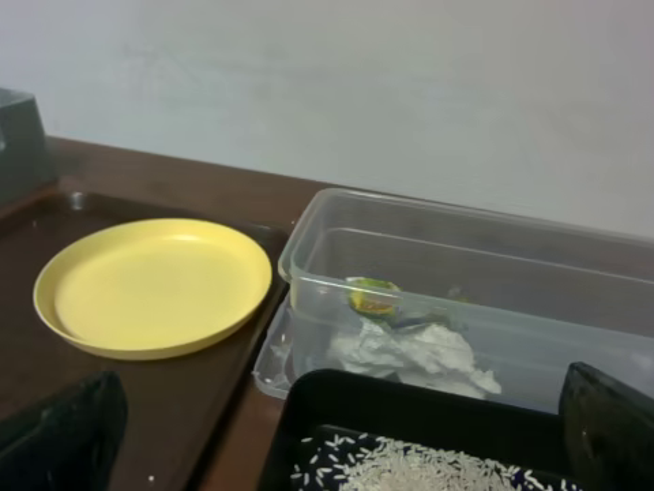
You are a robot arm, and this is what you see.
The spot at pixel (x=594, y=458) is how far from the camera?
7.9 centimetres.

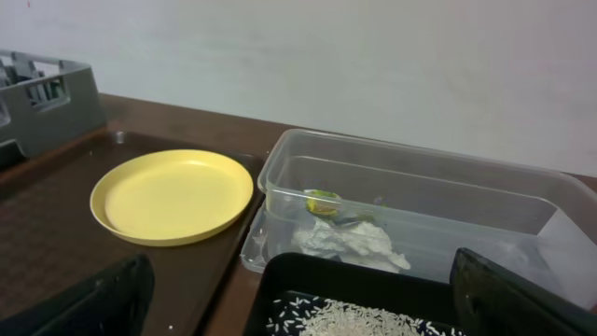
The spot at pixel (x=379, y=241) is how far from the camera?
27.4 centimetres.

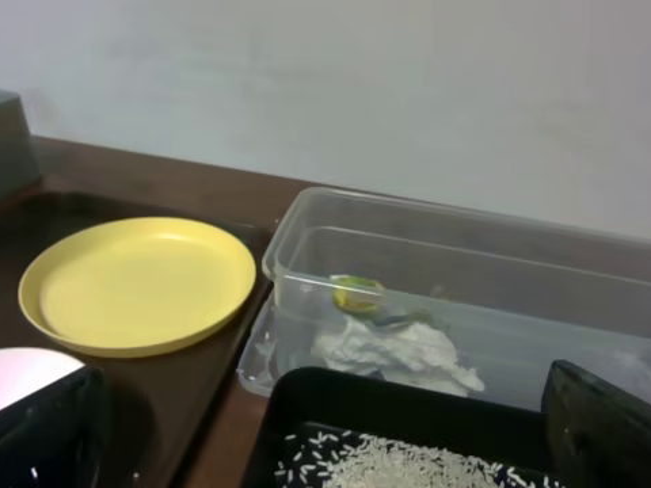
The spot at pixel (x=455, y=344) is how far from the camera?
27.6 centimetres.

